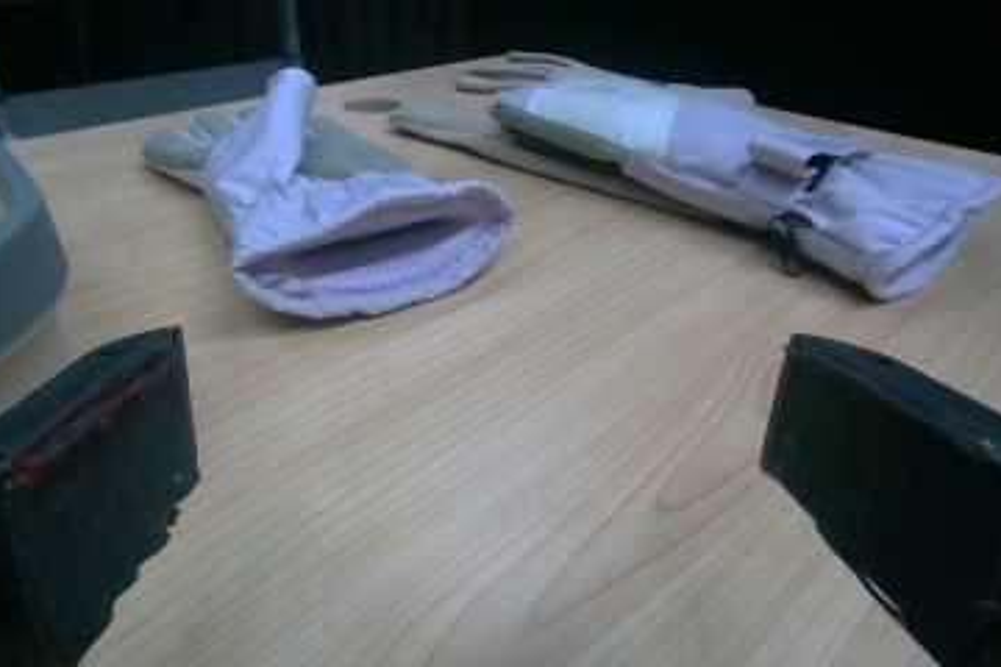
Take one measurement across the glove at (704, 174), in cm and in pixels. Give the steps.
Actual span ≈ 23.7 cm
Opposite edges: (495, 118), (957, 242)
Span in the image = √((957 − 495)² + (242 − 118)²) = 478 px
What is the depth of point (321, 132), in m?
0.355
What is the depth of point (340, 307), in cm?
23.2
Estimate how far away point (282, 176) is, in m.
0.262
